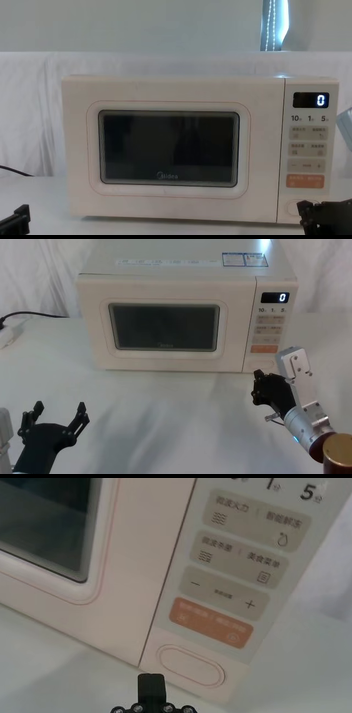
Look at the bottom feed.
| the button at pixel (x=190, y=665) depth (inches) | 9.0 |
